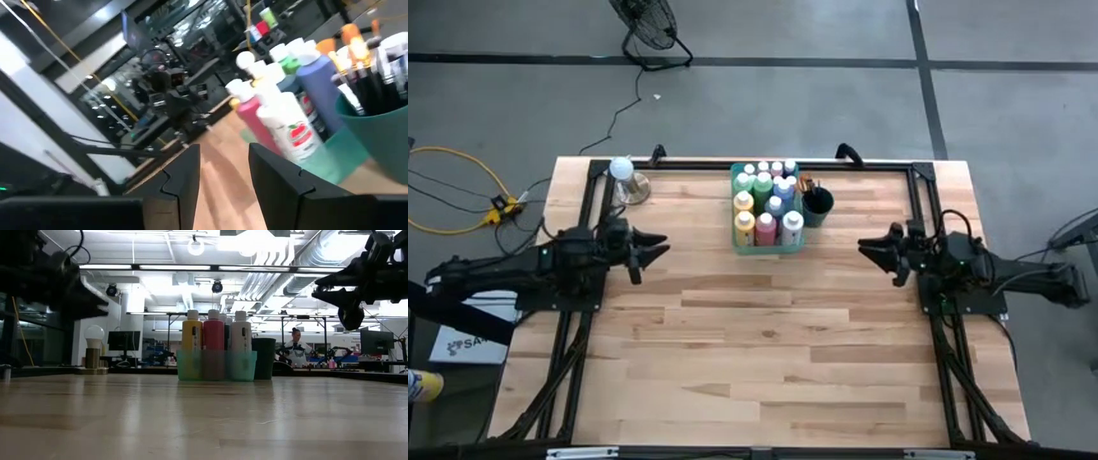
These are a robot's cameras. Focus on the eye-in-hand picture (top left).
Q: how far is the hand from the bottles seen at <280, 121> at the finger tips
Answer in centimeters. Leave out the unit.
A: 15.4
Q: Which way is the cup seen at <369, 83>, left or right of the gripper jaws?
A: right
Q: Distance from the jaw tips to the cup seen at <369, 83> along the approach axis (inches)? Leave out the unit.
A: 5.2
